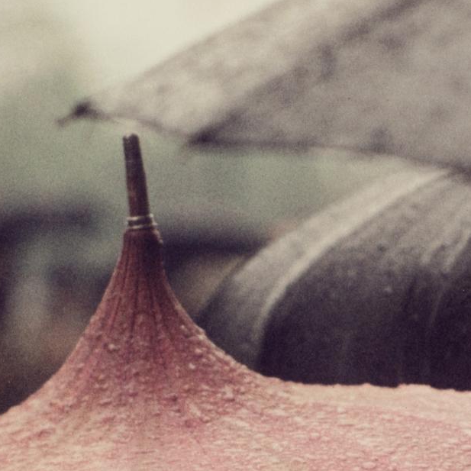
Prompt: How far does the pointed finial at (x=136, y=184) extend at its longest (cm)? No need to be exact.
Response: 8 centimeters or so.

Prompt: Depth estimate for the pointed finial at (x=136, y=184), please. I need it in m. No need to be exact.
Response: It's 1.34 meters away.

